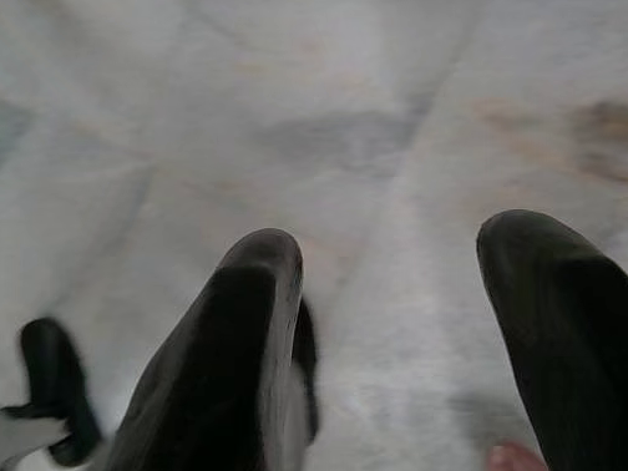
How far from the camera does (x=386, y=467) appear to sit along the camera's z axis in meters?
0.619

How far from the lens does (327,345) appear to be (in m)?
0.621

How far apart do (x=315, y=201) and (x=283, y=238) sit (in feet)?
1.730

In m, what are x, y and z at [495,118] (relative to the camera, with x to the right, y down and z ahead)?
(0.220, -0.141, 0.605)

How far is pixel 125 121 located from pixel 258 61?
184 millimetres

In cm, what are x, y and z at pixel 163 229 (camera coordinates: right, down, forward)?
(-18.8, -0.7, 63.3)

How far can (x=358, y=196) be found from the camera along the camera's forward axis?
61.7cm

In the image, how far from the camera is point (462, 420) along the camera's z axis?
61.0 centimetres

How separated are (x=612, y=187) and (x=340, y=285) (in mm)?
350

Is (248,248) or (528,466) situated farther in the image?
(528,466)

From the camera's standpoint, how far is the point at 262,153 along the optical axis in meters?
0.622

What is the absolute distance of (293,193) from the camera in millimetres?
621

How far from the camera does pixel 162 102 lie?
62.8 centimetres

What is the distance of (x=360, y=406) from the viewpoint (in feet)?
2.030

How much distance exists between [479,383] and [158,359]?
605 millimetres

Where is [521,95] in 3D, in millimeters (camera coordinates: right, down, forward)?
(251, -169, 603)

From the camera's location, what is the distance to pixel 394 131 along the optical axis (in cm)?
61.2

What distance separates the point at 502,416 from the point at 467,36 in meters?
0.461

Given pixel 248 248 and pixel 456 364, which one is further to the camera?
pixel 456 364

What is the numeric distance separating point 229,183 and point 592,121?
0.447m
